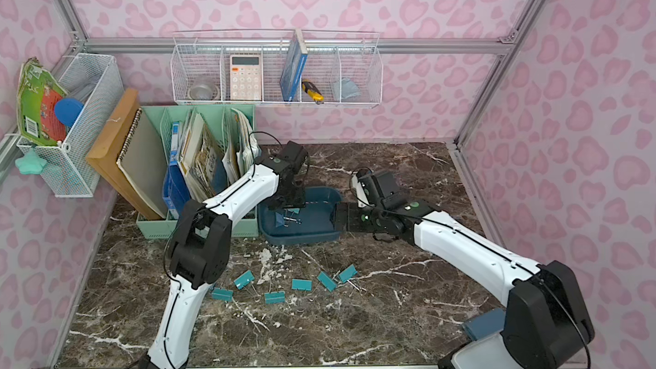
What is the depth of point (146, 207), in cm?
95.2
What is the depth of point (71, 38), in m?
0.923
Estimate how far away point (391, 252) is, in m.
0.962
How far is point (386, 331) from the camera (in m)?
0.828
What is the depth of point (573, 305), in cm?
44.5
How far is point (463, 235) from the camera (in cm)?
54.5
